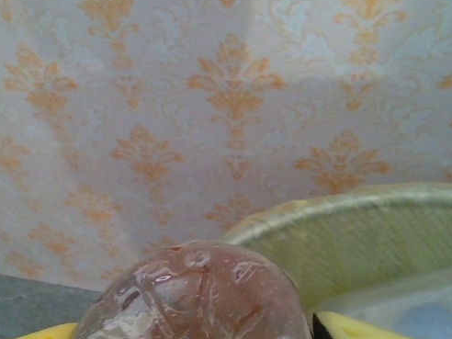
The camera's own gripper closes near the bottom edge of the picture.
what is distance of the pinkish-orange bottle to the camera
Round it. 3 inches
